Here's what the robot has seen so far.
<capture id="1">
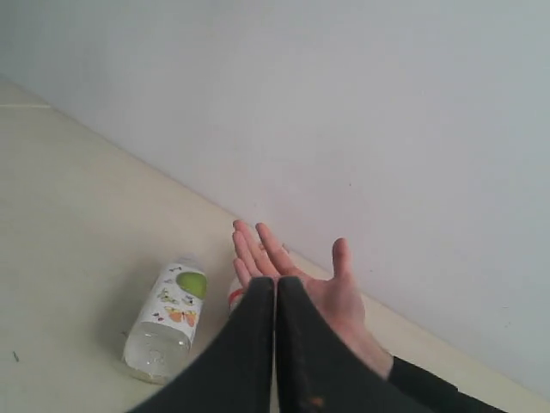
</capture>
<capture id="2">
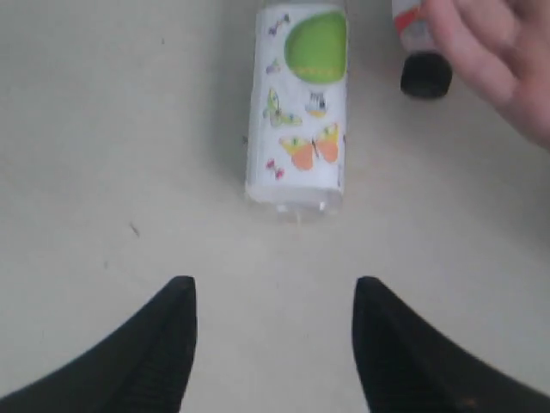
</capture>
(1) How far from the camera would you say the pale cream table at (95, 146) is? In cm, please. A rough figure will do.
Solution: 34cm, roughly.
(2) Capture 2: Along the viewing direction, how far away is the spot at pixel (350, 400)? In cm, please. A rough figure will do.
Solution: It's roughly 28cm from the lens.
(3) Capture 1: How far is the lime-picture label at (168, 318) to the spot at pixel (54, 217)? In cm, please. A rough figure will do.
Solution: I get 31cm.
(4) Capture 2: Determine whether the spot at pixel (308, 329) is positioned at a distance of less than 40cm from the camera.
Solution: Yes.
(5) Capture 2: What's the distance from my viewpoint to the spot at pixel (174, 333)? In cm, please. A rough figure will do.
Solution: Around 9cm.
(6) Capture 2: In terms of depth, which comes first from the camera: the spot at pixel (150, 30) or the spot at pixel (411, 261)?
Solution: The spot at pixel (411, 261) is closer.
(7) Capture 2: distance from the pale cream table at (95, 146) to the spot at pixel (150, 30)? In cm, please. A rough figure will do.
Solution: It comes to 11cm.
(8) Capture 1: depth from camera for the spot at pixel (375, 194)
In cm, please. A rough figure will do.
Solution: The depth is 70cm.
